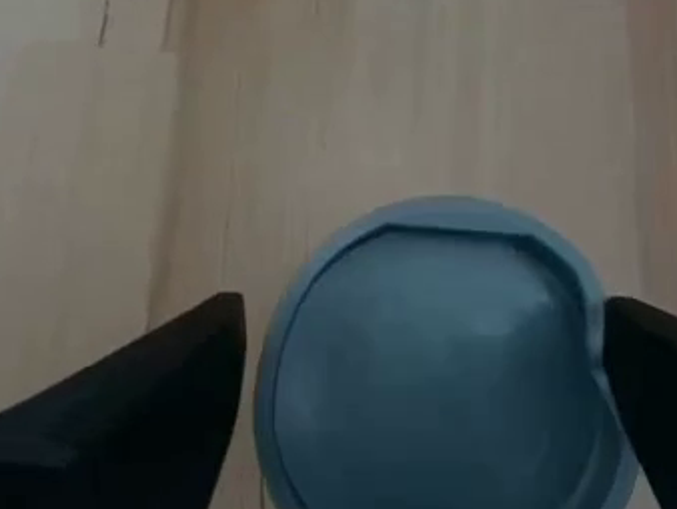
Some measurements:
Input: Can you tell me the distance from the gripper's fingers to the teal orange-print can at (435, 385)?
Output: 0.9 cm
